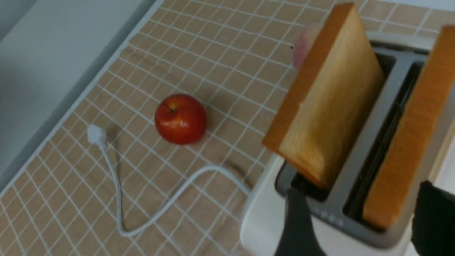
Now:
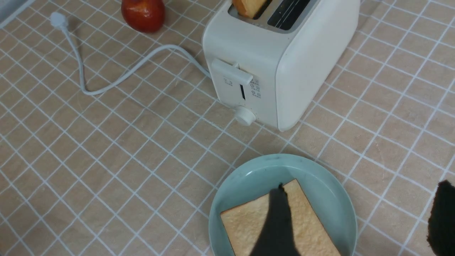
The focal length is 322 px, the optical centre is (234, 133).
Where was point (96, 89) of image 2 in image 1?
[134, 228]
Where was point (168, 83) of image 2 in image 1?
[213, 220]
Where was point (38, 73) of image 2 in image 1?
[77, 200]
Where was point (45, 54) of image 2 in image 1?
[85, 174]
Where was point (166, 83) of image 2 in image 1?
[211, 220]
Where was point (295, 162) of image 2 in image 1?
out of view
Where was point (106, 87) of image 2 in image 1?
[144, 224]
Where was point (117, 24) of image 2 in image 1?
[156, 132]
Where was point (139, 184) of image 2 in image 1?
out of view
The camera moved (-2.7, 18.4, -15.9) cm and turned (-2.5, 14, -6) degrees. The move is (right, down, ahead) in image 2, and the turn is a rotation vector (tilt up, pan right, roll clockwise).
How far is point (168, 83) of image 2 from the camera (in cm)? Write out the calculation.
Match in image 1: (213, 220)
Lens distortion: small
With the camera's turn undone = (213, 220) rotated by (2.5, -14, 6) degrees = (123, 202)
Shift in y = 202 − 83 = 119 px
Pixels from centre = 202 − 133 = 69 px
Depth = (focal length × move down − pixels from centre × move ahead) ÷ shift = (322 × 18.4 − 69 × (-15.9)) ÷ 119 = (5924.8 − (-1097.1)) ÷ 119 = 7021.9 ÷ 119 = 59.0 cm
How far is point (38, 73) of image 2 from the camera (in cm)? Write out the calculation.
Match in image 1: (77, 200)
Lens distortion: small
With the camera's turn undone = (77, 200) rotated by (2.5, -14, 6) degrees = (-41, 172)
Shift in y = 172 − 73 = 99 px
Pixels from centre = 172 − 133 = 39 px
Depth = (focal length × move down − pixels from centre × move ahead) ÷ shift = (322 × 18.4 − 39 × (-15.9)) ÷ 99 = (5924.8 − (-620.1)) ÷ 99 = 6544.9 ÷ 99 = 66.1 cm
